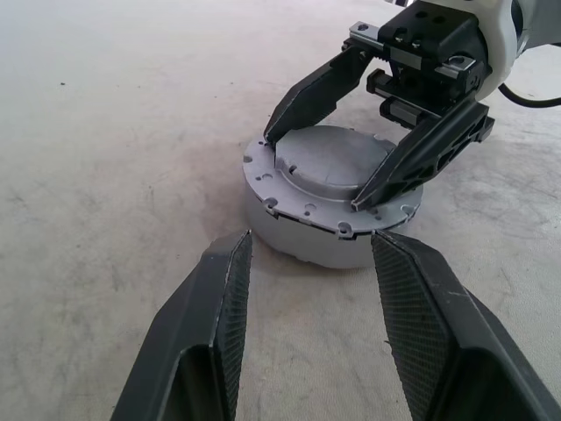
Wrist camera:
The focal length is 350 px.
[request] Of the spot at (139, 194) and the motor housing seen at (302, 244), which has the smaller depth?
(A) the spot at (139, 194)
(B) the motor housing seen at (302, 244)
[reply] B
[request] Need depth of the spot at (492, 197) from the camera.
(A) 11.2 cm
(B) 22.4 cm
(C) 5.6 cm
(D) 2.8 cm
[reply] B
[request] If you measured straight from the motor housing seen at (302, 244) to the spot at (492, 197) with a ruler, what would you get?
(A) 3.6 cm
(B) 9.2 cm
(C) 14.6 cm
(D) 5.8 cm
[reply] C
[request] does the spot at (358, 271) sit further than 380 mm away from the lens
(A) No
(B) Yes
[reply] A
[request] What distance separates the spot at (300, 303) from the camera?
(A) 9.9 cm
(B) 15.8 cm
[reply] B
